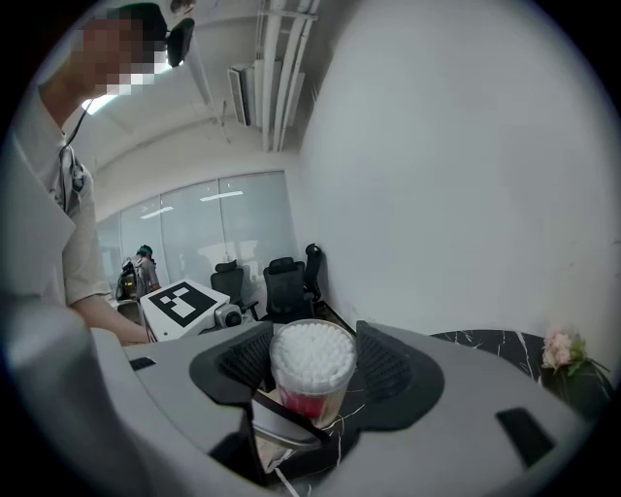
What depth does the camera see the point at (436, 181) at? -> It's roughly 47.7 cm from the lens.
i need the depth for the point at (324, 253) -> 209.0 cm, roughly.
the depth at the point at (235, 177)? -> The camera is 224.1 cm from the point at (235, 177).
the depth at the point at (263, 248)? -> It's 238.7 cm away.
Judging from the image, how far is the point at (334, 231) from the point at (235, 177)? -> Looks like 201.1 cm.
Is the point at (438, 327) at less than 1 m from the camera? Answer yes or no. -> yes
